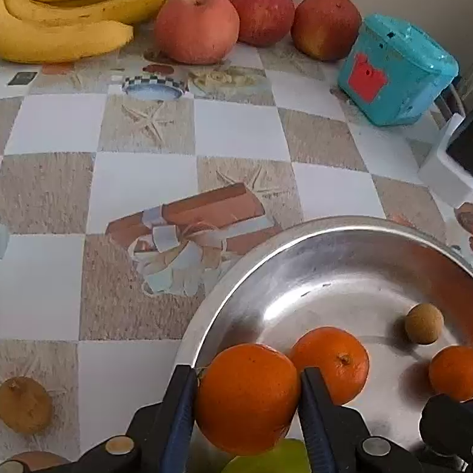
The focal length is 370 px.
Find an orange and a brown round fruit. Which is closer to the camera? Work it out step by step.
Orange: at (248, 393), depth ~ 10.1 cm
Brown round fruit: at (423, 322), depth ~ 20.2 cm
Compare the depths: 10.1 < 20.2
Closer to the camera: orange
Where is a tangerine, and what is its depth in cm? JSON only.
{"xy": [456, 371], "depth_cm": 18.2}
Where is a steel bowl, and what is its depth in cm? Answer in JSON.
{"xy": [356, 275], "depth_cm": 21.7}
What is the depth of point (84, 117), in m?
0.23
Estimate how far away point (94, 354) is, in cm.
17.0
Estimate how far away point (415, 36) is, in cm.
24.8
